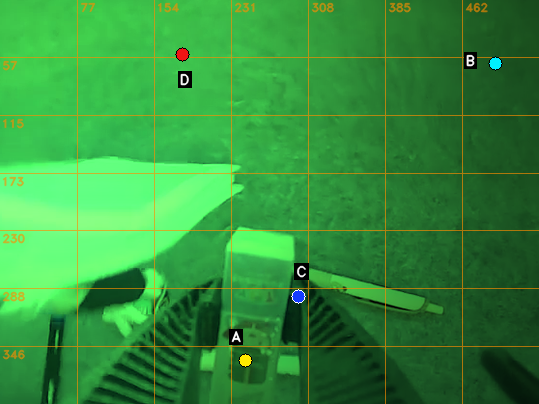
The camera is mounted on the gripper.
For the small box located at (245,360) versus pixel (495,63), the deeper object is pixel (495,63).
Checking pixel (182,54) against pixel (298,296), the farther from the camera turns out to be pixel (182,54).
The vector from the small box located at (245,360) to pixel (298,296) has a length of 24mm.
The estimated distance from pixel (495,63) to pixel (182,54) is 246mm.
